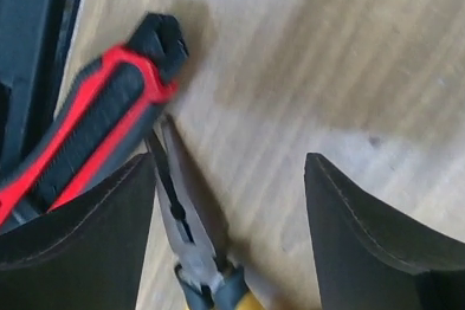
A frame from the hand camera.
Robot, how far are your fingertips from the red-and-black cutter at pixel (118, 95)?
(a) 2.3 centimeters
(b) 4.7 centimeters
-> (b) 4.7 centimeters
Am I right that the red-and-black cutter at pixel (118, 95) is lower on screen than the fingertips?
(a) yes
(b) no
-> (b) no
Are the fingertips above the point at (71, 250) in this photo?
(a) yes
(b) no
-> (a) yes
